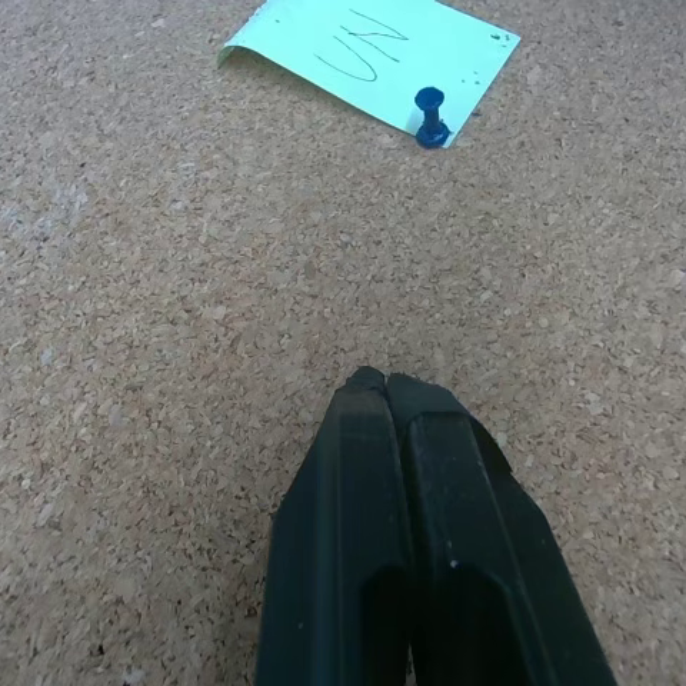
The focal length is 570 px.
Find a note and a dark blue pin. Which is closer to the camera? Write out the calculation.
Note: pixel (369, 49), depth ≈ 16.1 cm
Dark blue pin: pixel (430, 117), depth ≈ 13.7 cm
Compare the depths: 13.7 < 16.1
Closer: dark blue pin
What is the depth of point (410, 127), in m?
0.14
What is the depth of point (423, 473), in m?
0.07
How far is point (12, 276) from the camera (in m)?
0.13
